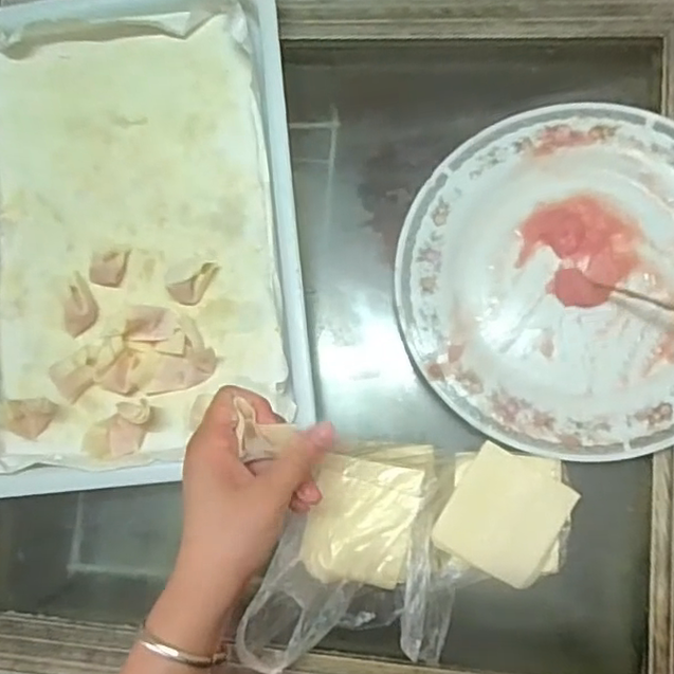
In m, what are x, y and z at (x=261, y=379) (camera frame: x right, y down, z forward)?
(-0.056, 0.032, 0.477)

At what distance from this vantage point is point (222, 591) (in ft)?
1.10

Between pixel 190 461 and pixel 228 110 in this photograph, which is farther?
pixel 228 110

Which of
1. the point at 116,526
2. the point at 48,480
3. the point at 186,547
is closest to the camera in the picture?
the point at 186,547

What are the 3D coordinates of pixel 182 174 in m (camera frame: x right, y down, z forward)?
(-0.122, -0.127, 0.512)

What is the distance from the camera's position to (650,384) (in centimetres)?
46.6

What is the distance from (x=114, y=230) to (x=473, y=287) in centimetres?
27.8

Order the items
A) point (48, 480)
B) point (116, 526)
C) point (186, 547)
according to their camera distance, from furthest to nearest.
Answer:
point (116, 526) → point (48, 480) → point (186, 547)

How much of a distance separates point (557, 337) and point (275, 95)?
272 mm

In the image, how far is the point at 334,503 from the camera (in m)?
0.43

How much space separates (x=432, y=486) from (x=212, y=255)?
0.773ft

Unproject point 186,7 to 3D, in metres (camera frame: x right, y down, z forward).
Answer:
(-0.121, -0.261, 0.529)

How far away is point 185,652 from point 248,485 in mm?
93

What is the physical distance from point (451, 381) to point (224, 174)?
0.767ft

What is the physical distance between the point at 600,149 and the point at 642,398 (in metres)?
0.18

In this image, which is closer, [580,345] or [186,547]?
[186,547]

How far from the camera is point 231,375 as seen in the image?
47.9cm

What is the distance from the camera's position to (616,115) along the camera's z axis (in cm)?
49.9

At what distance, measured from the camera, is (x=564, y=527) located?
1.411 ft

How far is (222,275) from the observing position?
498 millimetres

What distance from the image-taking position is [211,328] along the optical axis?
0.49m

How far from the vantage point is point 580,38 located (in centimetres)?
53.1
